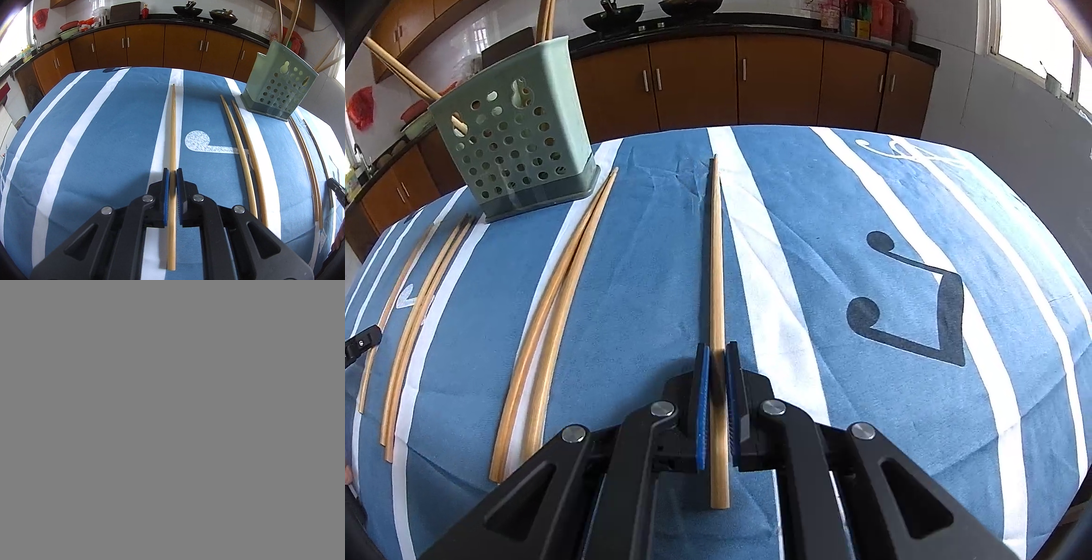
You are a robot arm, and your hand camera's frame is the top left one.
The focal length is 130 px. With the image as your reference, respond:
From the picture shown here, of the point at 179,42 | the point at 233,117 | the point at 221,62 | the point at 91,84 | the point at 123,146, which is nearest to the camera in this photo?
the point at 123,146

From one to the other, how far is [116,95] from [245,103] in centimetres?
23.8

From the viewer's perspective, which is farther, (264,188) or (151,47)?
(151,47)

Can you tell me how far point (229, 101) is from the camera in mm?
222

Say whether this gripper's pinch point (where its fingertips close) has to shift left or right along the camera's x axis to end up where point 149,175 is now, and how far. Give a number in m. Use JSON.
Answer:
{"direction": "left", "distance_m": 0.022}

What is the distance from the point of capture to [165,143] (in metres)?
0.15

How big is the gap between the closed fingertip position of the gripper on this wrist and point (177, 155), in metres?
0.02

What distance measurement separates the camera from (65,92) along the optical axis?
216mm

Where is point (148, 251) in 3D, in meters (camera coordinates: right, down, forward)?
(-0.020, 0.093, 0.082)

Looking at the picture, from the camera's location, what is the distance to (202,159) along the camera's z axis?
0.14 m

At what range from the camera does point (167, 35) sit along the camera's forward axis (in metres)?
0.93

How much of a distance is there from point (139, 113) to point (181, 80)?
5.05 inches

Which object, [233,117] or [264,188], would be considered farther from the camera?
[233,117]

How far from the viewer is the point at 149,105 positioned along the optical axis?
194 millimetres

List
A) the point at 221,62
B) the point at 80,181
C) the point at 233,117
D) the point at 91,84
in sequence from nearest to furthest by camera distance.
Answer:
the point at 80,181, the point at 233,117, the point at 91,84, the point at 221,62

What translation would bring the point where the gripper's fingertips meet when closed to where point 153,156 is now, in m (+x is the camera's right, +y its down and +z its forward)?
(-0.020, -0.018, 0.010)

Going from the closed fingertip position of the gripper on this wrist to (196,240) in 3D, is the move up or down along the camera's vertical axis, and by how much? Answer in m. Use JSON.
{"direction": "down", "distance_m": 0.052}

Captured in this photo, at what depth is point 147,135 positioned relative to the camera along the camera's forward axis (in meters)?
0.16

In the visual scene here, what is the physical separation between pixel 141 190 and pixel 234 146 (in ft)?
0.41

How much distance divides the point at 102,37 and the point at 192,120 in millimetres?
1438

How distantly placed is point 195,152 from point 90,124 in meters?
0.15

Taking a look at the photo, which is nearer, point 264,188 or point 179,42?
point 264,188

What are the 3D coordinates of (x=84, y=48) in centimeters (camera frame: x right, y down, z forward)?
(-96.8, -102.4, 94.9)

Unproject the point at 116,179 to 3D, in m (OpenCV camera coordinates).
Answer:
(-0.056, 0.039, 0.120)

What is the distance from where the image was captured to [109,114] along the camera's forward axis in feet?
0.58

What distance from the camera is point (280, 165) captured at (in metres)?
0.14

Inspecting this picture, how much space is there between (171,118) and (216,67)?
50.57 inches
